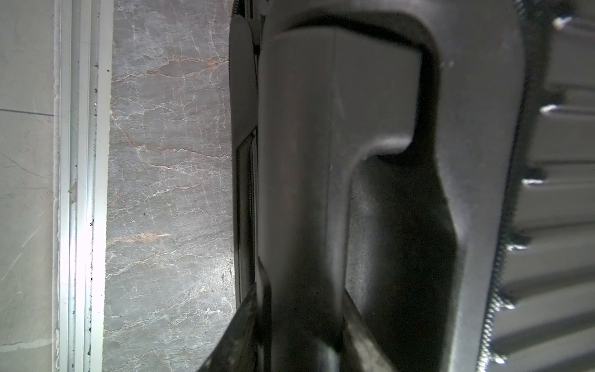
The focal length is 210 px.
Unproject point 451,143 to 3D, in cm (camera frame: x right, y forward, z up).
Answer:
(4.9, 6.6, 1.1)

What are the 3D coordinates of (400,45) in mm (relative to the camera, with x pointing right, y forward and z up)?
(30, 61, 37)

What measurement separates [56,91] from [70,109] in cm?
2.0

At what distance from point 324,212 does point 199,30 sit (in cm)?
26.4

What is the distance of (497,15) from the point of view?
0.206 feet

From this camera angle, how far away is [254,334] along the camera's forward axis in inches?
2.90

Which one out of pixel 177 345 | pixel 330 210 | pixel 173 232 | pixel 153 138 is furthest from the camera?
pixel 177 345

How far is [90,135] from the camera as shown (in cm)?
23.1

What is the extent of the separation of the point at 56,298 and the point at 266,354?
351mm

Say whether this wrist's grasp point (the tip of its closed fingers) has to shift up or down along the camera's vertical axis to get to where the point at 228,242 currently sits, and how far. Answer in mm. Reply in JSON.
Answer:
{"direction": "down", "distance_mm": 27}

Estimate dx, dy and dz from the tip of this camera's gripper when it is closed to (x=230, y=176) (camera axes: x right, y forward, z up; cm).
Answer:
(-8.4, 16.7, 5.6)

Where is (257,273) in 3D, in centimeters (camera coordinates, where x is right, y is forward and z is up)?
(-1.4, 7.4, -3.1)

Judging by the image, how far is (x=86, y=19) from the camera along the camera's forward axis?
0.215 metres

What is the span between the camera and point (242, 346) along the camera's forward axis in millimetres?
62

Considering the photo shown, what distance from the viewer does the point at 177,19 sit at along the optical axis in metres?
0.227

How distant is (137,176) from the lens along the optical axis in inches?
9.58

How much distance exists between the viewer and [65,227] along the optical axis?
0.245 meters

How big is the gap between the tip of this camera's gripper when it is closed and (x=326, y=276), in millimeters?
39

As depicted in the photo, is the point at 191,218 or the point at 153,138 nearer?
the point at 153,138

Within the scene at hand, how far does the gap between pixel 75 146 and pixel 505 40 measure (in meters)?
0.358

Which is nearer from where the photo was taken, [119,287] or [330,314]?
[330,314]

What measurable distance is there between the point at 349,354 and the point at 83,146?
319mm

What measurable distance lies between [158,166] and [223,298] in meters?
0.185

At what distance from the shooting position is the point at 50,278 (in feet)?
0.823

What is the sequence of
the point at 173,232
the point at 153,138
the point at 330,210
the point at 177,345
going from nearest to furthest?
the point at 330,210
the point at 153,138
the point at 173,232
the point at 177,345

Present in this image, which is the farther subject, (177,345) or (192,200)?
(177,345)

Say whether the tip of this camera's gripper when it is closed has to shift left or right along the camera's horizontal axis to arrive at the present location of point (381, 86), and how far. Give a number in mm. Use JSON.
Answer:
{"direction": "right", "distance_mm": 25}
